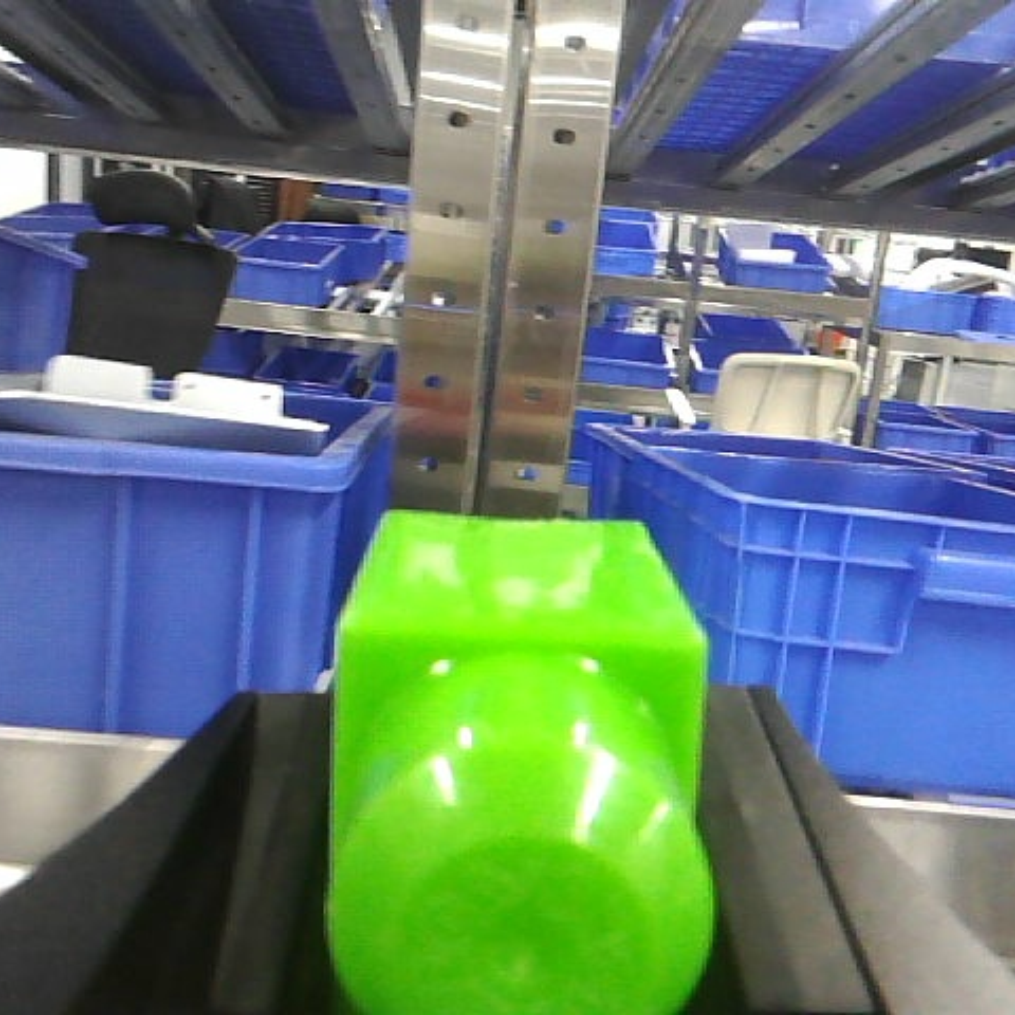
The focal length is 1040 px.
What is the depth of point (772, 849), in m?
0.085
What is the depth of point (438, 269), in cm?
56.5
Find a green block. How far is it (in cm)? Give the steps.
Location: (521, 677)
Endpoints: (333, 763), (700, 763)
Apparent span = 700 - 333 = 367 px
Real span: about 3.0 cm
Distance from the camera = focal length * real span / apparent span = 1040 * 3.0 / 367 = 8.5 cm
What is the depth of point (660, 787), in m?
0.079
